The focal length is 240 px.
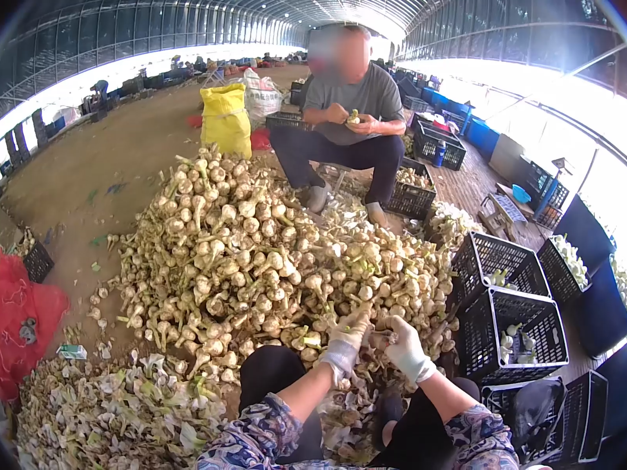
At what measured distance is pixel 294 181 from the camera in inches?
53.02

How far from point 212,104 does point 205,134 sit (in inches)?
8.90

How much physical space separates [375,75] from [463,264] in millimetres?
955

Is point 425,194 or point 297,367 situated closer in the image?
point 297,367

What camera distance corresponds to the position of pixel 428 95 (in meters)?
4.350

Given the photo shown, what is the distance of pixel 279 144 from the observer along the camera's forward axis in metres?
1.202

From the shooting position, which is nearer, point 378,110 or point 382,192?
point 378,110

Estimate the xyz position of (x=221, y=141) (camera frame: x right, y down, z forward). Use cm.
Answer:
(-58.1, -59.9, 138.3)

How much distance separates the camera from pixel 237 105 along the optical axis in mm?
1327

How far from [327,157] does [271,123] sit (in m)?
0.939

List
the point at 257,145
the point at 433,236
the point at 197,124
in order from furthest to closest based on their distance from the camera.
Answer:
the point at 197,124 → the point at 257,145 → the point at 433,236

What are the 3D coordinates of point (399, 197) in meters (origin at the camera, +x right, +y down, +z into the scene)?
(0.491, -0.217, 1.310)

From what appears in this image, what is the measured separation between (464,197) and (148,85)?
6.670 metres

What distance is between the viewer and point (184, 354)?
0.692 meters

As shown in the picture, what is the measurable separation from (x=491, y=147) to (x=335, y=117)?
2718 millimetres

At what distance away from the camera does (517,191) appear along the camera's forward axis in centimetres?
136.5

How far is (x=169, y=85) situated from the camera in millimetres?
4293

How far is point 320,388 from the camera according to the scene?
0.348 metres

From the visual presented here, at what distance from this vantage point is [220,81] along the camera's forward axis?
102.38 inches

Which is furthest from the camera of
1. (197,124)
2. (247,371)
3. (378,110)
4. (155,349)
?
(197,124)

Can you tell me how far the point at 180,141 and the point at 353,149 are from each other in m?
1.668

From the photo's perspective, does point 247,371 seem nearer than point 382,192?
Yes

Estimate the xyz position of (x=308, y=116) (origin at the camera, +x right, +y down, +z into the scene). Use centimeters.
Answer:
(-2.4, -55.5, 103.8)
